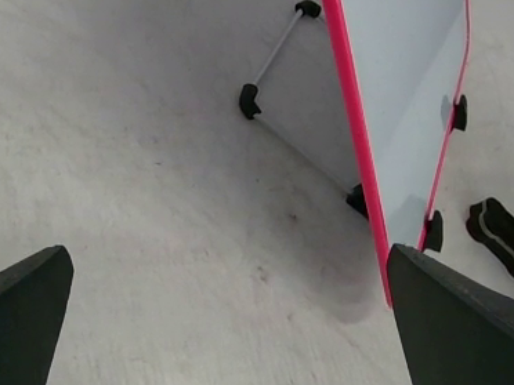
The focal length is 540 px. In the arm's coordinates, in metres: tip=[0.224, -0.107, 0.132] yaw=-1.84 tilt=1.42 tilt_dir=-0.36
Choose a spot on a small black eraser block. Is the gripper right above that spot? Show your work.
Small black eraser block: at (493, 226)
Spot straight below the gripper: (94, 352)
Error right in the image ~ 0.311 m
Error up in the image ~ 0.136 m
Image right, in the arm's axes = (cos(yaw), sin(yaw)) = (cos(-1.84), sin(-1.84)) = (-0.266, -0.964)
Image up, in the arm's axes = (-sin(yaw), cos(yaw)) = (0.964, -0.266)
Move = error right * image right + error up * image up = 0.311 * (-0.266, -0.964) + 0.136 * (0.964, -0.266) = (0.048, -0.336) m
Target = tip + move = (0.224, -0.107) + (0.048, -0.336) = (0.272, -0.443) m
Distance to move = sqrt(0.048**2 + (-0.336)**2) = 0.339 m
Lined up (within 0.02 m)? 0.339 >= 0.02, so no
